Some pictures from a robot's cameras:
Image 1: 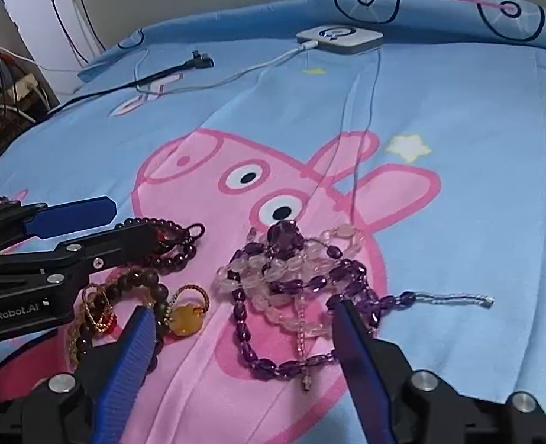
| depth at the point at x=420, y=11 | 299 mm |
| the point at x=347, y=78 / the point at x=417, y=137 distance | 111 mm |
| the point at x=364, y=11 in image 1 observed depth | 341 mm |
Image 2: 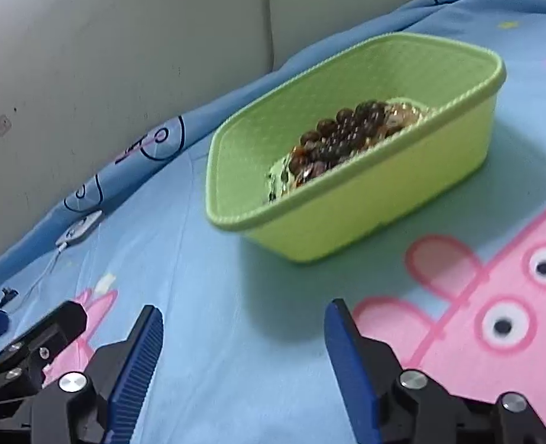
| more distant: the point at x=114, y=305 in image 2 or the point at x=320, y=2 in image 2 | the point at x=320, y=2 in image 2 |
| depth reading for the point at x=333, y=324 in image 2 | 114 mm |
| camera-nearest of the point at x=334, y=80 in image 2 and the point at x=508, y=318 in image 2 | the point at x=508, y=318 in image 2 |
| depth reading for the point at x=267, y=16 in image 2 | 395 mm |
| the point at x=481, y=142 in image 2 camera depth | 156 mm |
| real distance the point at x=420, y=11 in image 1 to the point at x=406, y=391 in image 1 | 356 mm |
